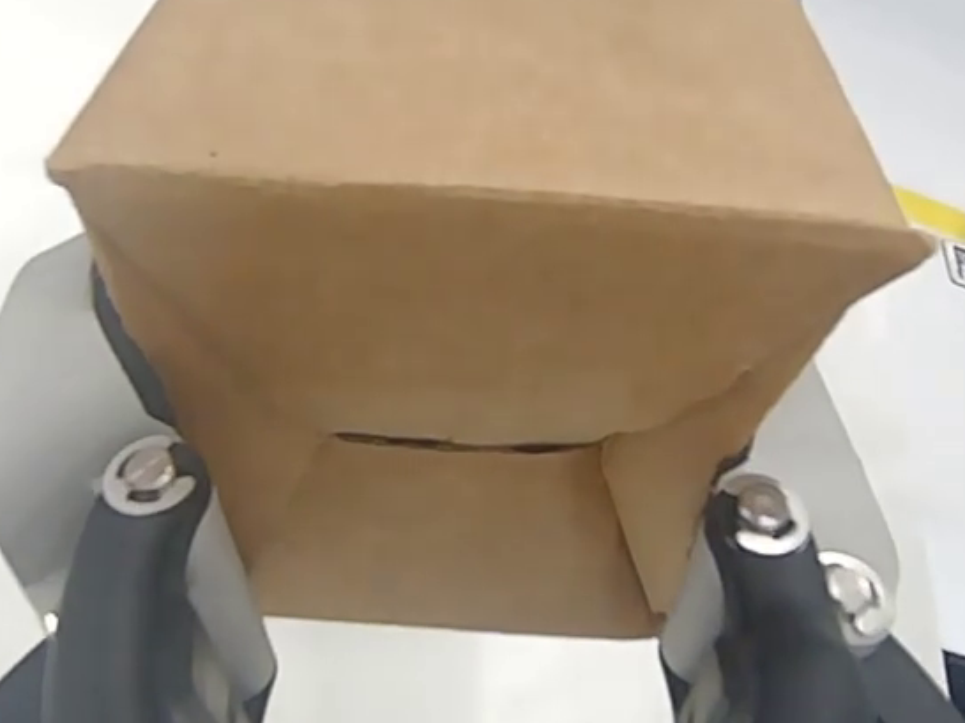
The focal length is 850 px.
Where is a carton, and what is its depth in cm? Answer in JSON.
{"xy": [456, 98], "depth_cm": 8.2}
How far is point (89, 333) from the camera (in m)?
0.097
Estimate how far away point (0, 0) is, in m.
0.425
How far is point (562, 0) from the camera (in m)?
0.098
